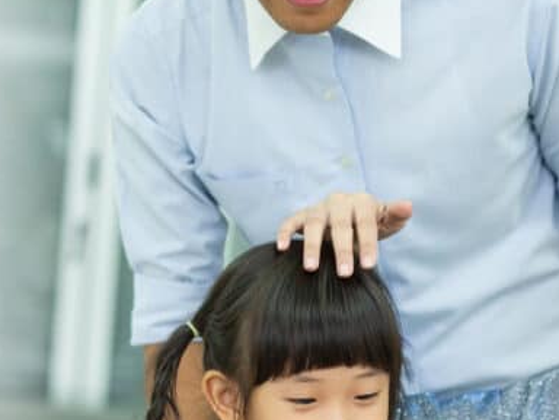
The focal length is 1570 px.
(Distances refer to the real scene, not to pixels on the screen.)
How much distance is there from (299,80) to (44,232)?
3169mm

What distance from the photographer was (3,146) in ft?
16.2

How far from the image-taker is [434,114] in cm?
184

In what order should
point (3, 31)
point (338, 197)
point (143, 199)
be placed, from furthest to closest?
point (3, 31) → point (143, 199) → point (338, 197)

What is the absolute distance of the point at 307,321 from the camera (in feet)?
5.43

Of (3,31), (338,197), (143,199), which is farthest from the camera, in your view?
(3,31)

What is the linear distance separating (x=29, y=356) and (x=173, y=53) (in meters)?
3.20

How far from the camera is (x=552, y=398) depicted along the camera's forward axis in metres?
1.80

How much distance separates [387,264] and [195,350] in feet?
0.82

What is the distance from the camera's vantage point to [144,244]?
6.50ft

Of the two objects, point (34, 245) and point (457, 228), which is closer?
point (457, 228)

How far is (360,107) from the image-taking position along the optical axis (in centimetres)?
186

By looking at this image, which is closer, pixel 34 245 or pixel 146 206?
pixel 146 206

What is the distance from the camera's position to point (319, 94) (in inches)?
73.2

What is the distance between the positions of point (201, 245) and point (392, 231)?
0.37 m

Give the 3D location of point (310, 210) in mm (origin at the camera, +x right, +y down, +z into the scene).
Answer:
(33, 1, 1650)

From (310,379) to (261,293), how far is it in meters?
0.11

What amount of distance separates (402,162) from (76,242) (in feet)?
10.3

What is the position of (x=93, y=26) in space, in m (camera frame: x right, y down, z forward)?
(-0.57, -0.57, 4.86)

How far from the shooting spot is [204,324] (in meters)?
1.81

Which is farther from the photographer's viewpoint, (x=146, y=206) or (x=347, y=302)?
(x=146, y=206)

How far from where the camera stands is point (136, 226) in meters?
2.00

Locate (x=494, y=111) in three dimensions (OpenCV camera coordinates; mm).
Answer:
(248, -113, 1832)
